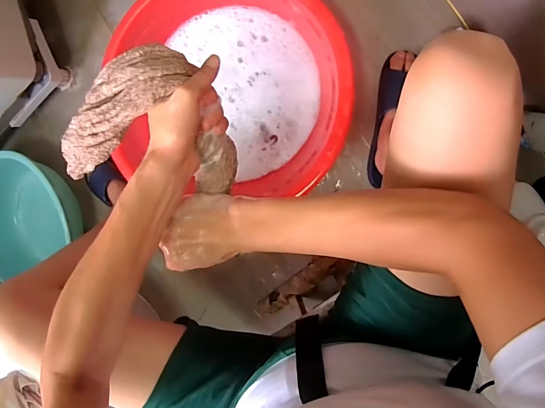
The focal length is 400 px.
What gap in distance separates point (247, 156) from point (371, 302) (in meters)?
0.431

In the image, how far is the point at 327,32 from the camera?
596 millimetres

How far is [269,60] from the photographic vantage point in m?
0.719

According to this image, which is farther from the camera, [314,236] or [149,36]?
[149,36]

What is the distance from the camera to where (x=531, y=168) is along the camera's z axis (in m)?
0.681

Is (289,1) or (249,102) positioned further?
(249,102)

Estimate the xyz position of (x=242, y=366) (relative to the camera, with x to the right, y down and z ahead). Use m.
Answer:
(-0.043, 0.218, 0.503)

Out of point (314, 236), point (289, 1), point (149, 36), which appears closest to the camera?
point (314, 236)

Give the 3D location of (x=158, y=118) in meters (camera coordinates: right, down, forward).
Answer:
(-0.105, -0.077, 0.348)

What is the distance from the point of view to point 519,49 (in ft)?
1.729

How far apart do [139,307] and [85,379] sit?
663 mm

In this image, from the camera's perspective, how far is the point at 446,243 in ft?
0.817

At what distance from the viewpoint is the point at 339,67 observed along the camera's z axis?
0.609 metres

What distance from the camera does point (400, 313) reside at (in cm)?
40.5

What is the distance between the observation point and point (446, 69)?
25.3 centimetres

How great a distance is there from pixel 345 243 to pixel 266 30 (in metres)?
0.543

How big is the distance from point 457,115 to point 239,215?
0.704ft

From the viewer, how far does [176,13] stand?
689 millimetres

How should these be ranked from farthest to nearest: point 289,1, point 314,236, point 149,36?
point 149,36 > point 289,1 > point 314,236

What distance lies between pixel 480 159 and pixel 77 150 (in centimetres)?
37.7

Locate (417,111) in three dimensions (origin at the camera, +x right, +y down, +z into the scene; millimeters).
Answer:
(109, -69, 282)

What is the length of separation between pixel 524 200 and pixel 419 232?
39.3 centimetres

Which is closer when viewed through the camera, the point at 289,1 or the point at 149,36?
the point at 289,1
